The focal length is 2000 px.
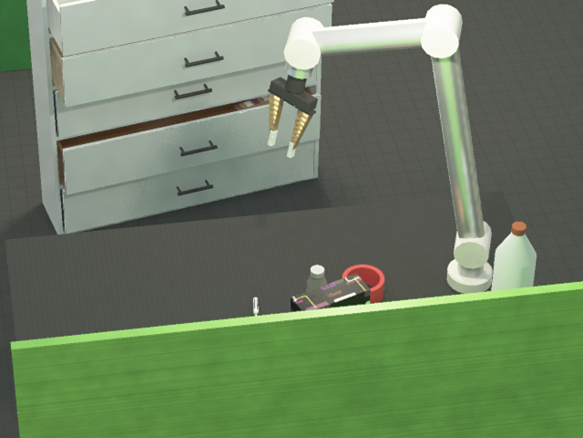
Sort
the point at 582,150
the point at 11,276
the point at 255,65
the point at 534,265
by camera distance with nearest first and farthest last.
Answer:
the point at 534,265, the point at 11,276, the point at 255,65, the point at 582,150

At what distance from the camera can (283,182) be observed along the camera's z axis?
5869 millimetres

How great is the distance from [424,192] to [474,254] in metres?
1.415

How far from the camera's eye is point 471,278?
4524mm

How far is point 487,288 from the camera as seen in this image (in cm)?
454.4

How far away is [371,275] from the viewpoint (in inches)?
178.58

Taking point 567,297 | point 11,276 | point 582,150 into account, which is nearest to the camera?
point 567,297

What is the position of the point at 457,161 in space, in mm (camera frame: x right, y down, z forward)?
(359, -125, 4329)

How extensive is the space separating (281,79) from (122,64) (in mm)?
1010

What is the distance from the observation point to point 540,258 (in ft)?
18.530

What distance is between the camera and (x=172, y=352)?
12.107ft

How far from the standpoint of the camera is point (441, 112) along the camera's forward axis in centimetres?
427.0

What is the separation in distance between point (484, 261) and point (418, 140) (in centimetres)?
163.4

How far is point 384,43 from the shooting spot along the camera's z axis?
4.186 meters

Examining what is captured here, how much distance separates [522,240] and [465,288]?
317mm

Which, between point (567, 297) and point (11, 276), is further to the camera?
point (11, 276)

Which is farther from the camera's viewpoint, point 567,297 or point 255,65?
point 255,65

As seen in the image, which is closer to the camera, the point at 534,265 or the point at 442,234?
the point at 534,265

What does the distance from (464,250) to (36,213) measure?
1.719m

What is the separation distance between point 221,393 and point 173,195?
201.2 cm

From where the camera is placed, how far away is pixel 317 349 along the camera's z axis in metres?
3.750

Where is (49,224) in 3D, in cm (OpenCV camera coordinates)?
(-69.2, 1.7, 572.9)

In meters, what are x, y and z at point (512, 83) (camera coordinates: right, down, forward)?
(0.697, -0.427, 6.313)
